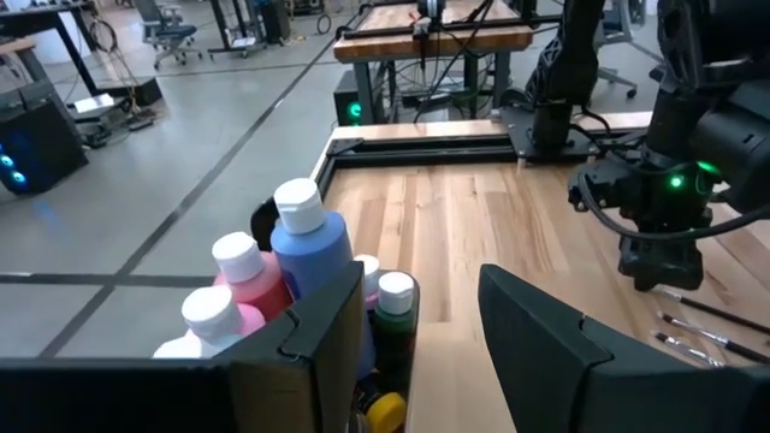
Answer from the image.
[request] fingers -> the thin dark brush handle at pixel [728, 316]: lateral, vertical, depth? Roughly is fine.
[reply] 31 cm to the right, 16 cm down, 22 cm forward.
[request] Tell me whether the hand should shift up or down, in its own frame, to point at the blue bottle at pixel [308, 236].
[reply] Down.
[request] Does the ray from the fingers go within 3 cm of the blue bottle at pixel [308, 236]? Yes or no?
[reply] No.
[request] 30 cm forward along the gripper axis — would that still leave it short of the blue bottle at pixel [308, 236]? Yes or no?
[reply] No.
